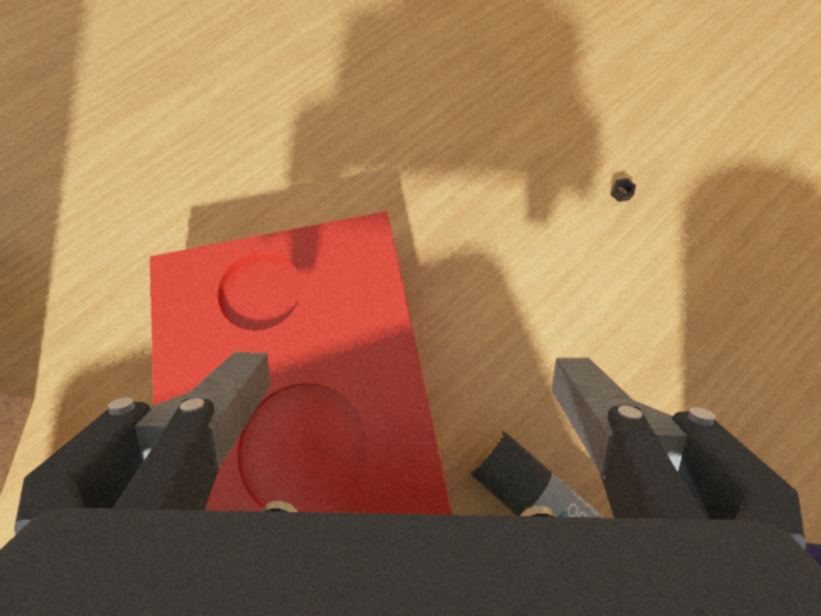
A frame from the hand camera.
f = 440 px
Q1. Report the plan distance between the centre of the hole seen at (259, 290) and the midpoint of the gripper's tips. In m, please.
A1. 0.072

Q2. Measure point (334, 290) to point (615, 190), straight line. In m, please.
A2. 0.141

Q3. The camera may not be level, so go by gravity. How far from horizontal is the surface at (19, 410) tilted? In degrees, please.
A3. 90

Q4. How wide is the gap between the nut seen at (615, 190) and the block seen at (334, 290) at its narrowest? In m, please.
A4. 0.109

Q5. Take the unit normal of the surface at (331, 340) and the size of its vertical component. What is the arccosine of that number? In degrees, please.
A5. 0

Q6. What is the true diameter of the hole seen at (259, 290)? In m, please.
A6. 0.033

